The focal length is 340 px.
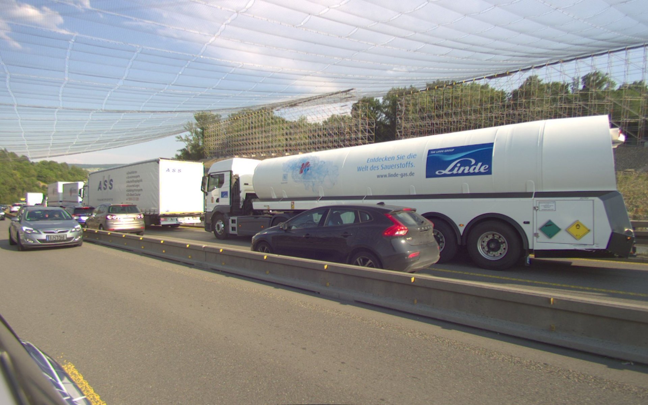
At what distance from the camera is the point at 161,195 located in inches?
719

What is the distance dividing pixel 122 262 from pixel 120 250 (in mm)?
2833

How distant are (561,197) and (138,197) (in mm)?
20668

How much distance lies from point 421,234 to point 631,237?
384cm

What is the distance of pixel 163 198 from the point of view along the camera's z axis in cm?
1838

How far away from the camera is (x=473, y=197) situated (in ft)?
24.4

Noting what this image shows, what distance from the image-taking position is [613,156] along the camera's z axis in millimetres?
6065

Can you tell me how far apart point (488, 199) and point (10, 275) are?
10476 millimetres

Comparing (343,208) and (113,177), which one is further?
(113,177)

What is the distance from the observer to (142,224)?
15405 mm

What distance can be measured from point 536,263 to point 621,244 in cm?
140

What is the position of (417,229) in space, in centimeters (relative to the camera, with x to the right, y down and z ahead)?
(155, 43, 528)

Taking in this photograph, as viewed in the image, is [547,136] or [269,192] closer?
[547,136]

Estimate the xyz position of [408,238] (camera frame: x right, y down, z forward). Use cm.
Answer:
(140, 56, 525)

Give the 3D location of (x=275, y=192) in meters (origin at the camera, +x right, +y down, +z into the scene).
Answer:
(-1.56, -0.31, 12.18)

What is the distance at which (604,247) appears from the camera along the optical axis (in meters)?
6.08

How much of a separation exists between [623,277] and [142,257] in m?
11.1

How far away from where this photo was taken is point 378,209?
5.78 metres

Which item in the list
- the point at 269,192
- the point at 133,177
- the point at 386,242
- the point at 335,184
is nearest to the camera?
the point at 386,242

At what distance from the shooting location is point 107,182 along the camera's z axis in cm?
2410

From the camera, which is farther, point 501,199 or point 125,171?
point 125,171

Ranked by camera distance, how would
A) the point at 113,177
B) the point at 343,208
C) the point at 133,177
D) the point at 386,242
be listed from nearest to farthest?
1. the point at 386,242
2. the point at 343,208
3. the point at 133,177
4. the point at 113,177

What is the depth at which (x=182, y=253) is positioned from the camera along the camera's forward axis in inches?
336
